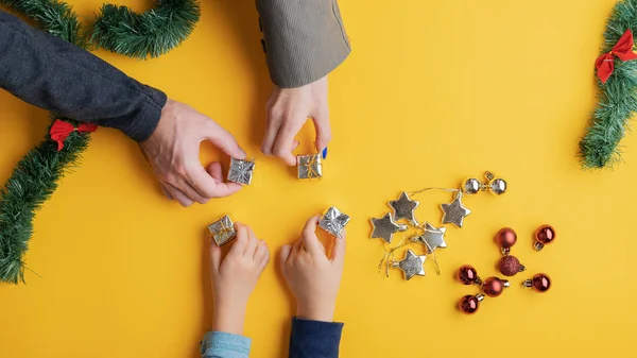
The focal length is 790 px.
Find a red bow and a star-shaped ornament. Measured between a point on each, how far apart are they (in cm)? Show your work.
Red bow: pixel (67, 130), depth ≈ 92.5 cm
Star-shaped ornament: pixel (385, 227), depth ≈ 98.5 cm
Gap across the image ≈ 39.8 cm
Depth gap = 98.5 - 92.5 = 6.0 cm
Distance = √(gap across the image² + depth gap²) = √(39.8² + 6.0²) = 40.2 cm
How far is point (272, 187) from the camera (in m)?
0.988
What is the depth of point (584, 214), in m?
1.001
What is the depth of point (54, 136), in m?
0.920
